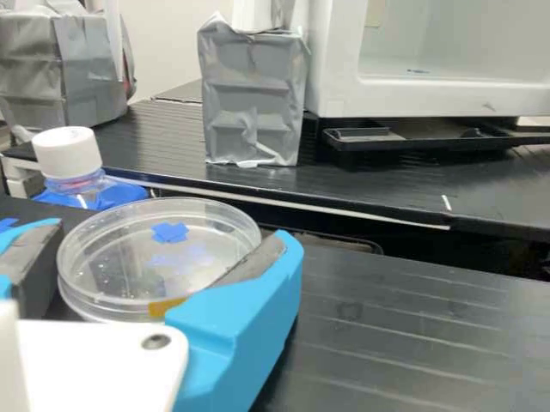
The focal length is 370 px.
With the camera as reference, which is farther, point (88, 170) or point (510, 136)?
point (510, 136)

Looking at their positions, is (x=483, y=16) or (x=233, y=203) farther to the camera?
(x=483, y=16)

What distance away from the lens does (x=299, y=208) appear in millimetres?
305

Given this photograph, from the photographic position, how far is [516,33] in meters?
0.470

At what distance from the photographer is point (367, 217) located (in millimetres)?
294

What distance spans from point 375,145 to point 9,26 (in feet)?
1.194

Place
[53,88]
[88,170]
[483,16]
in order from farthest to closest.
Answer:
[483,16] → [53,88] → [88,170]

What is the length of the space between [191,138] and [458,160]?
0.934 feet

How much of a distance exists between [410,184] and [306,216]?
0.098 meters

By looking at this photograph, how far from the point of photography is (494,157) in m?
0.402

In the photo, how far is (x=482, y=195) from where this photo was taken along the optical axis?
0.315 meters

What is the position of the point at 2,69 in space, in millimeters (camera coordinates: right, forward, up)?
(-278, 380, 137)

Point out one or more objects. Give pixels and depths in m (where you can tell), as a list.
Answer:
- petri dish (133, 270)
- bench (412, 344)
- capped bottle (70, 154): 0.260 m

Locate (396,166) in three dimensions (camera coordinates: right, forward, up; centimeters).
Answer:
(11.4, 36.4, 3.8)

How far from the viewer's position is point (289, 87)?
1.062 feet

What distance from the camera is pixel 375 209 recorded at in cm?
29.1

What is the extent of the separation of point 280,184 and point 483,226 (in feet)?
0.516

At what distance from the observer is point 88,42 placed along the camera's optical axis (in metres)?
0.390
